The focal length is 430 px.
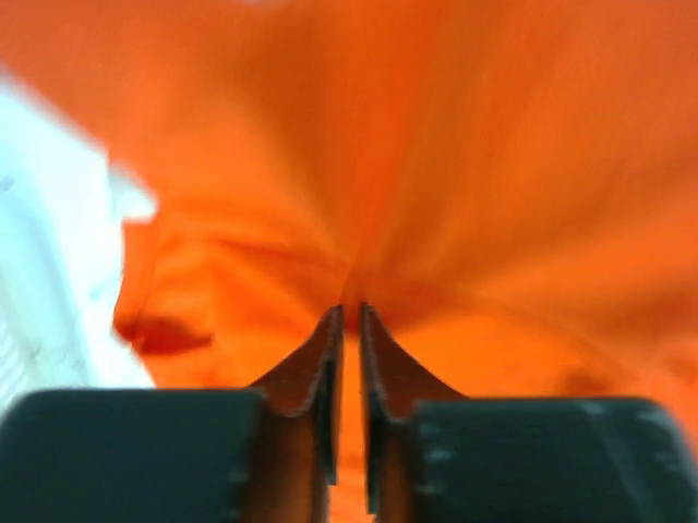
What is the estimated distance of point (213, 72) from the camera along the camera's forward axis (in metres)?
0.134

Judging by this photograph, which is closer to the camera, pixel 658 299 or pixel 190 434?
pixel 190 434

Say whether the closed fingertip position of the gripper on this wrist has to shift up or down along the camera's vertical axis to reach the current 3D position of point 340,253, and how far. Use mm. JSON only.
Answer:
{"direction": "up", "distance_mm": 22}

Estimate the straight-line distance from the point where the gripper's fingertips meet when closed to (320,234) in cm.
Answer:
3.1

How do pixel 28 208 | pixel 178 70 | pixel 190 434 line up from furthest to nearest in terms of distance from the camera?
pixel 28 208 → pixel 178 70 → pixel 190 434

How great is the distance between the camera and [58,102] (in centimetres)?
15.4

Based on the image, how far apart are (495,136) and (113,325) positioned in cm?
18.0

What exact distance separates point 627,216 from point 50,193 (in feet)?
0.728

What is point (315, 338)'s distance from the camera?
0.109 metres

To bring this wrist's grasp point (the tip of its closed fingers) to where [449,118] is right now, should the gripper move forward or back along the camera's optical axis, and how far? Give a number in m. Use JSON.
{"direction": "back", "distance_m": 0.021}

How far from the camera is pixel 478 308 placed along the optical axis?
166mm

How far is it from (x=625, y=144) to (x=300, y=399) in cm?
11.8

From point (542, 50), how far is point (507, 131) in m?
0.023

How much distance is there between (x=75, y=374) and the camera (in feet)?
0.863

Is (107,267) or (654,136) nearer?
(654,136)

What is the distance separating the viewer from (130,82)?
5.64 inches

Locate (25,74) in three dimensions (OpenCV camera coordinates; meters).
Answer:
(-0.116, -0.066, 0.149)

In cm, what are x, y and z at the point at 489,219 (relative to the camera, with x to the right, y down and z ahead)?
(4.5, -1.5, 14.5)

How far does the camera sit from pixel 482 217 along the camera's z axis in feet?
0.475

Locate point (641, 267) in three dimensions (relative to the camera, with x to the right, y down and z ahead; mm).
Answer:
(95, 1, 141)

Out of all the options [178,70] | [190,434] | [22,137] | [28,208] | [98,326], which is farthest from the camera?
[98,326]

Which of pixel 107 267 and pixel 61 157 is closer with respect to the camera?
pixel 61 157

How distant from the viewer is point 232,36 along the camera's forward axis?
0.126 m

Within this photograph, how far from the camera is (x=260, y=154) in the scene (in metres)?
0.144

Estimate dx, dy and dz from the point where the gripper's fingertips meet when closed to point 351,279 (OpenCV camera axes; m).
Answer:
(0.000, -0.013, 0.013)

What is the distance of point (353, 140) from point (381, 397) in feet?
0.288

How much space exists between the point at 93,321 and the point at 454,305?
0.190m
